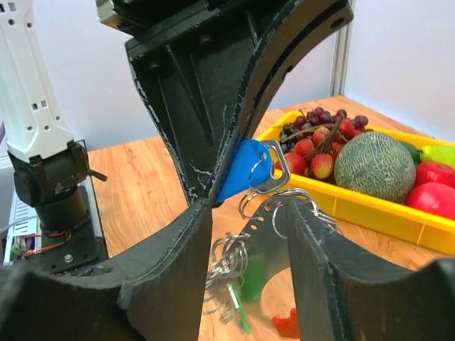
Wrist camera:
**If a robot asked for the item further right, in the camera's view, chose wrongly, which did it take, the blue tag near (251, 150) or the melon?**
The blue tag

**When the wrist drifts right in the image from above the melon, is it going toward or away from the blue tag near (251, 150)?**
Away from

**Viewed in portrait after a clockwise quarter-turn, does the yellow basket near (438, 233) lie toward the bottom or top?**
Bottom

**Should the photographer's focus distance for the melon be set nearer or farther compared with that for the blue tag near (251, 150)?**
Farther

